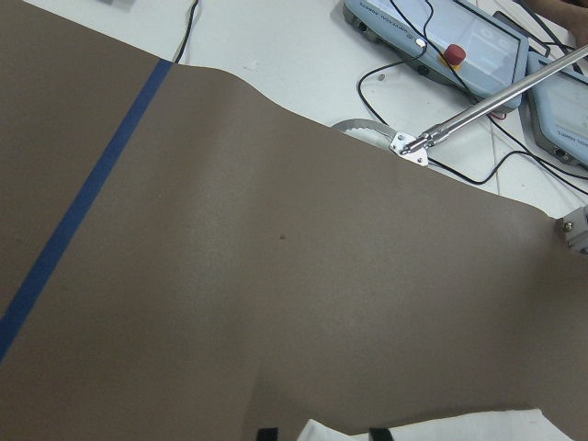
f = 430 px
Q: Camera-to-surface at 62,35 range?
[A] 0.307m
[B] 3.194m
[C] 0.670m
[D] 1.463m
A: [A] 0.307m
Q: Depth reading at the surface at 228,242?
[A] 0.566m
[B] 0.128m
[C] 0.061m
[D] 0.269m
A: [D] 0.269m
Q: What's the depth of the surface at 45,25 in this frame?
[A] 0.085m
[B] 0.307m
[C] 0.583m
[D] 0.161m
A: [B] 0.307m
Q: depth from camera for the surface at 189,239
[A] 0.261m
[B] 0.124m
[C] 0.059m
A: [A] 0.261m
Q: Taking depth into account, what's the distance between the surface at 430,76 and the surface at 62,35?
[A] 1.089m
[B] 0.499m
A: [B] 0.499m
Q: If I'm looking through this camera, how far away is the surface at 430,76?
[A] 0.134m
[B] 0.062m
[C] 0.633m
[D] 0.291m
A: [C] 0.633m
